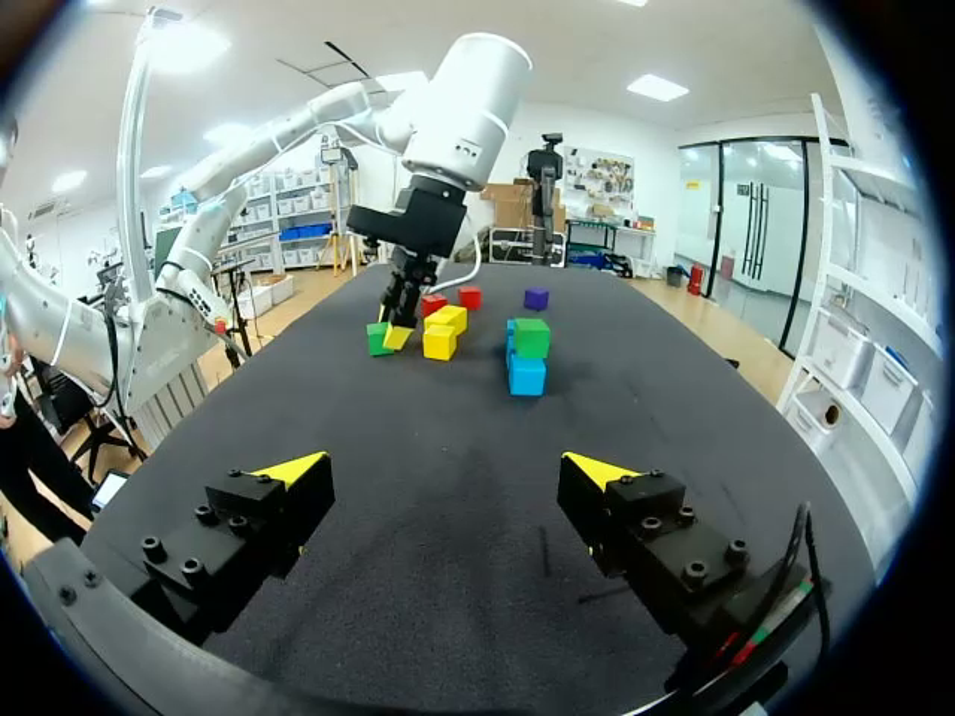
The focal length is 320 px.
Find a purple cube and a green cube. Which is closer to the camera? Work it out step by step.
Purple cube: pixel (534, 297), depth ≈ 50.6 cm
Green cube: pixel (531, 334), depth ≈ 28.9 cm
Compare the depths: 28.9 < 50.6
Answer: green cube
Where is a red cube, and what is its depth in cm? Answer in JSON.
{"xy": [469, 294], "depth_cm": 50.3}
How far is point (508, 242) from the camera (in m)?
3.740
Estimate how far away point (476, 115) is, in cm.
24.8
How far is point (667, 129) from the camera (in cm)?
322.6
